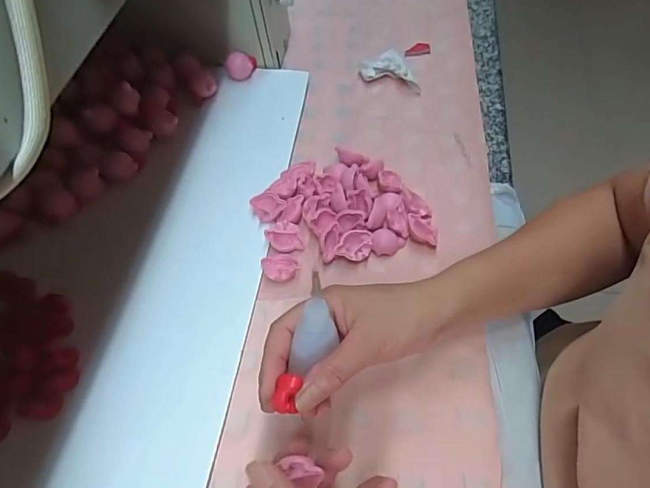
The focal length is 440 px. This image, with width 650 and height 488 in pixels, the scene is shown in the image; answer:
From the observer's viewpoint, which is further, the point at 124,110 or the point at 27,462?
the point at 124,110

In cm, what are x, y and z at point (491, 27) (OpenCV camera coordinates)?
(23.9, -30.7, 62.2)

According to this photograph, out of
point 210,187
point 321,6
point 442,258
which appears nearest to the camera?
point 442,258

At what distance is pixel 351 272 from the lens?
0.412 metres

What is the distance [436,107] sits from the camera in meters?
0.532

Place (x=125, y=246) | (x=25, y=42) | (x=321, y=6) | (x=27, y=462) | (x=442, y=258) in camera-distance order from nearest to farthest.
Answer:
(x=25, y=42) → (x=27, y=462) → (x=442, y=258) → (x=125, y=246) → (x=321, y=6)

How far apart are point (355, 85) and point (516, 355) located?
38.9 centimetres

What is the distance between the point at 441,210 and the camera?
1.428ft

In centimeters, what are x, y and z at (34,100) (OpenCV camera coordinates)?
(-12.2, -6.1, 20.7)

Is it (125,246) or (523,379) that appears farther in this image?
(125,246)

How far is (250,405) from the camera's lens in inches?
13.83

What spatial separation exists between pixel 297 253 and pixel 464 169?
7.98 inches

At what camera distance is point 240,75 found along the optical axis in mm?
556

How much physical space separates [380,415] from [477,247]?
18.1 centimetres

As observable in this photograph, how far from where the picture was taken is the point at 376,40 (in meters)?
0.639

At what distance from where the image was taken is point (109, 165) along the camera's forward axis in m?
0.478

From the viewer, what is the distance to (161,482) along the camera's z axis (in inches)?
12.97

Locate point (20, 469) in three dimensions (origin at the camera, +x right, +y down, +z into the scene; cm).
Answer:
(-21.2, 15.9, 33.1)

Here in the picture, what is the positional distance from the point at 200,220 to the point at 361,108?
0.760ft

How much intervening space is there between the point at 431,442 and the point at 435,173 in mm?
271

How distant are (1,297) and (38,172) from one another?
0.130 meters

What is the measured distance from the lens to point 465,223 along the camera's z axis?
42.7cm

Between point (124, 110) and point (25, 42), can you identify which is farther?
point (124, 110)
